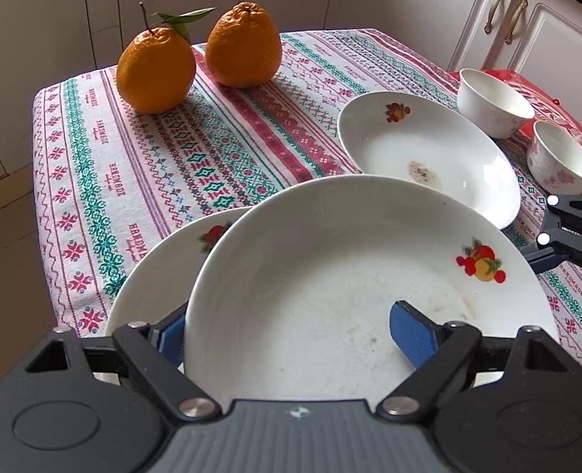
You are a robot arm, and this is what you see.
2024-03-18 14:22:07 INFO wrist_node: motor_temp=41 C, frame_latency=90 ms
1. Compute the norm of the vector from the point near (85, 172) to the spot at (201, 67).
19.9 centimeters
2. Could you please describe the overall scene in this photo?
A black gripper with blue inner pads is holding a white plate decorated with a small fruit design. Below it is a table covered with a colorful striped, floral cloth, which also holds more white dishes, two cups and two orange citrus fruits. Cabinet doors can be seen in the background.
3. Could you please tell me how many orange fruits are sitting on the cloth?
There are two orange fruits on the cloth.
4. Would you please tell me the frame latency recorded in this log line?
The frame latency recorded is 90 ms.
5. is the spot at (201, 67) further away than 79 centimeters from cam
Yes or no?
no
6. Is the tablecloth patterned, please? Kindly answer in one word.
Yes
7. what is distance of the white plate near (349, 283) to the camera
16.9 centimeters
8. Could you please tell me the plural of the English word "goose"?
Geese
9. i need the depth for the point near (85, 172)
24.4 centimeters
